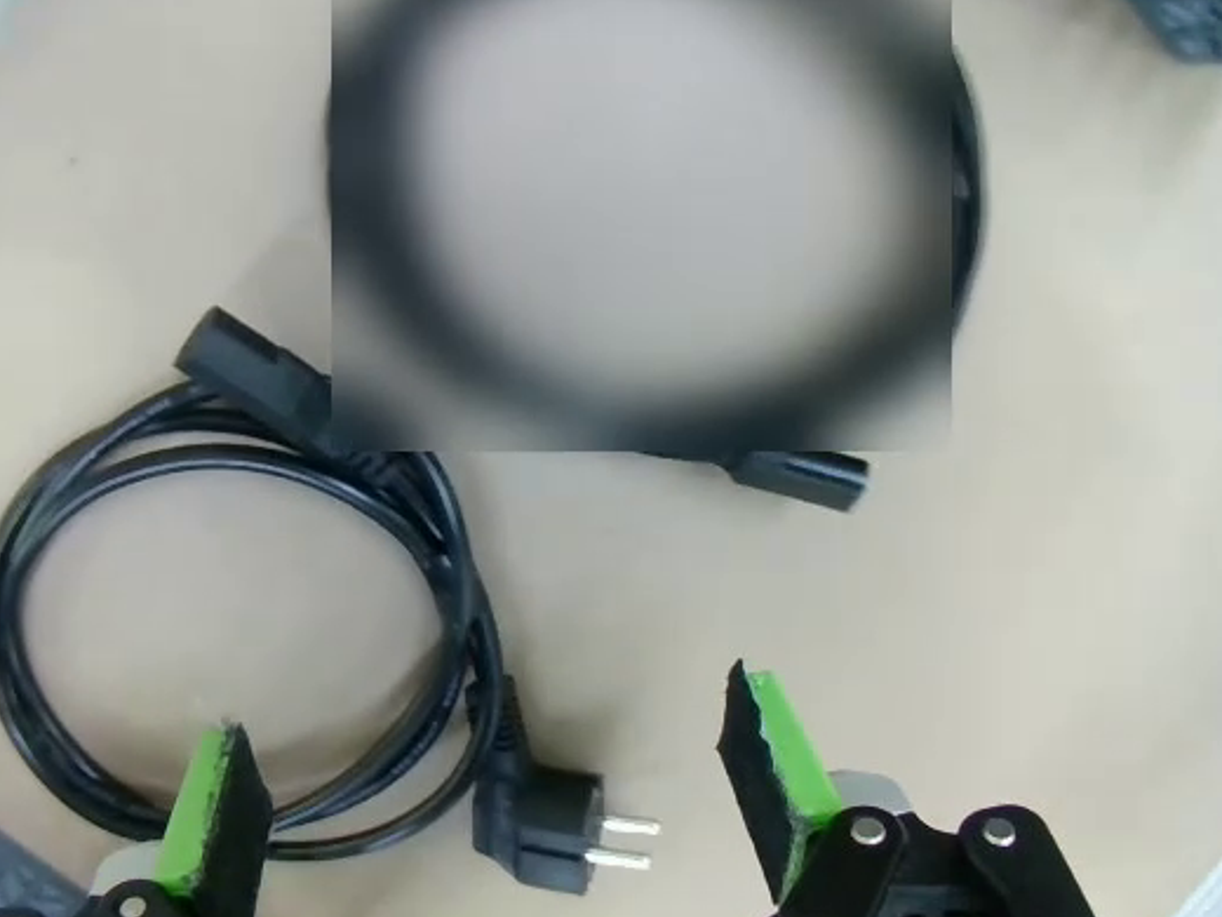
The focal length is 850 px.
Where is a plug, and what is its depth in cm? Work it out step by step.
Position in the image: (541, 819)
Edge pixels: (492, 859), (578, 772)
Size in the image = √((578 - 492)² + (859 - 772)²) = 122 px
Actual size ≈ 3.6 cm
Distance = focal length · actual size / size in the image = 850 · 3.6 / 122 = 25.1 cm
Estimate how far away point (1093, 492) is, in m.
0.234
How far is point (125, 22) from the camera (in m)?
0.188
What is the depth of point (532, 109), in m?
0.200
